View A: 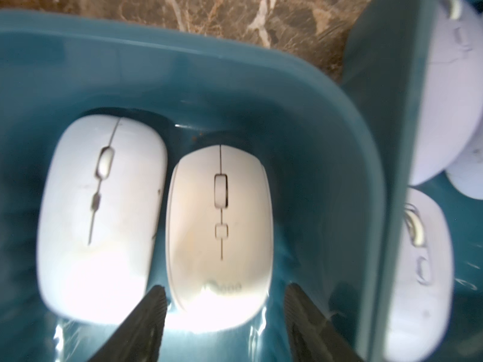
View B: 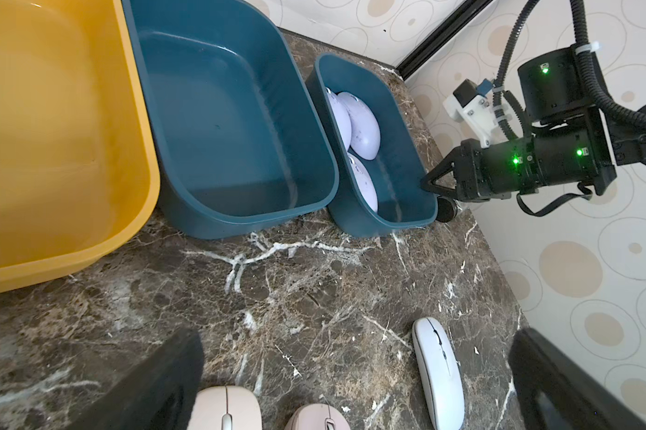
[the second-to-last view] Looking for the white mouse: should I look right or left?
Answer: left
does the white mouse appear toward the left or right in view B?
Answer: right
